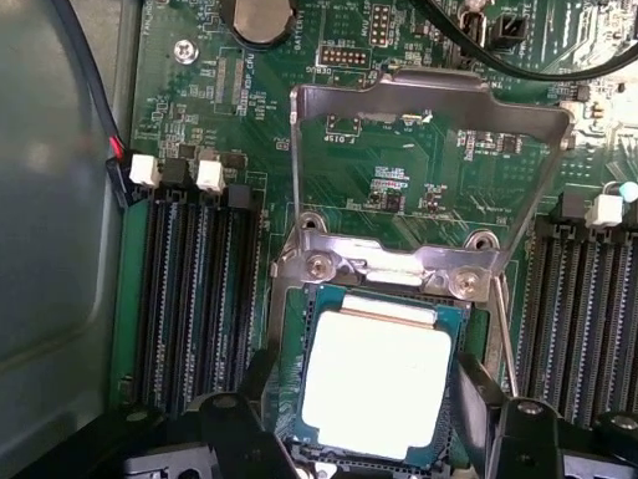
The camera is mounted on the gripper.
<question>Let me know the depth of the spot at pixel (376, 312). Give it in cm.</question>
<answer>14.3 centimetres</answer>
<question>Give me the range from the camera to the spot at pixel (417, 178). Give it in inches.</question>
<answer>6.1 inches</answer>
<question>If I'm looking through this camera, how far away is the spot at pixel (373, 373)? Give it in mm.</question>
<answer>139 millimetres</answer>
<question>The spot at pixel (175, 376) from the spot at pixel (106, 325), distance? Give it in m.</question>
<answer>0.029 metres</answer>
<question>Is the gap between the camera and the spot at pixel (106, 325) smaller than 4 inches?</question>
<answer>No</answer>
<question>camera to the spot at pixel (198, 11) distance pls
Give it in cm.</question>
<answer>15.8 centimetres</answer>
